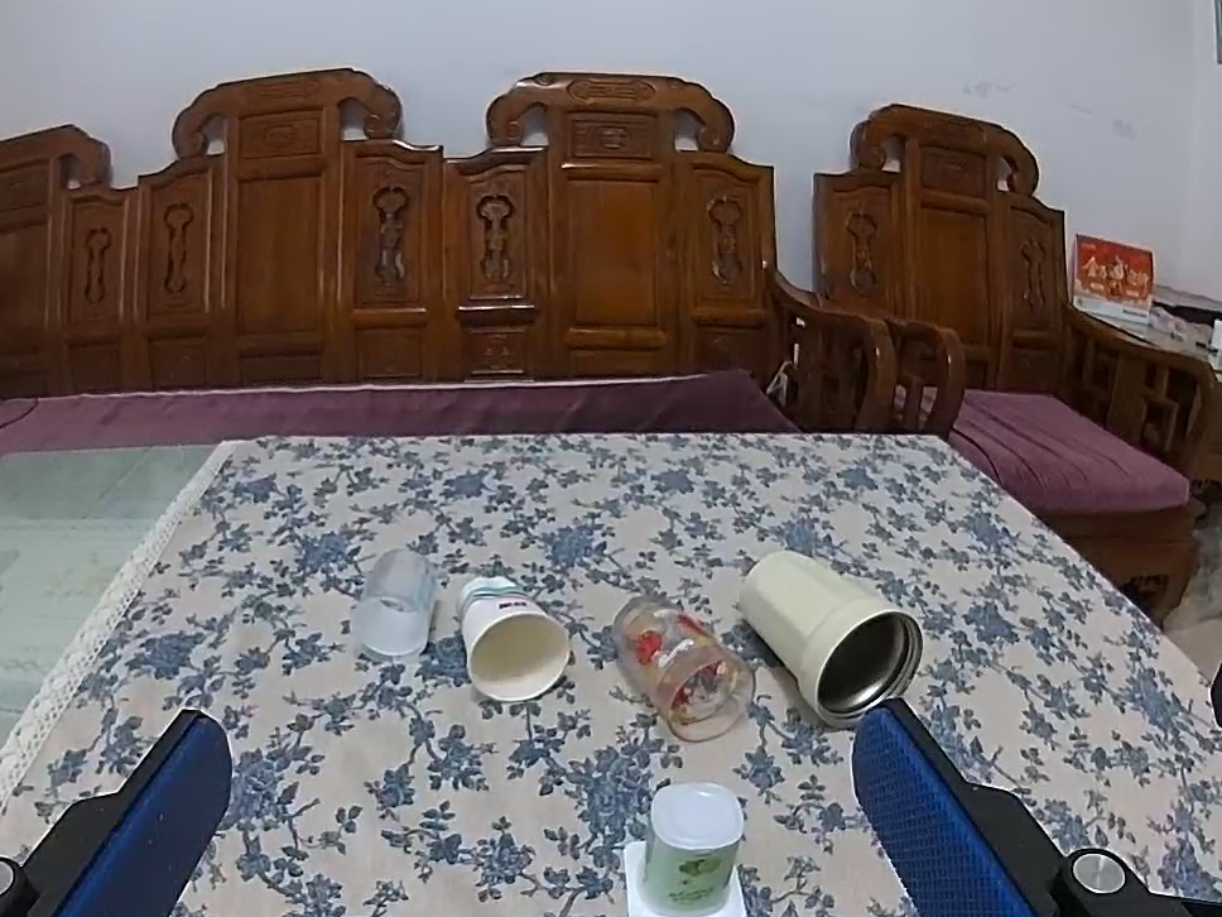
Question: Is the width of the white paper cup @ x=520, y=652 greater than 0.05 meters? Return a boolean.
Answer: true

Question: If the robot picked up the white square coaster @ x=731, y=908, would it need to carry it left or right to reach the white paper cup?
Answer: left

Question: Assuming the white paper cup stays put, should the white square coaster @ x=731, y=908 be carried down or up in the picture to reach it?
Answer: up

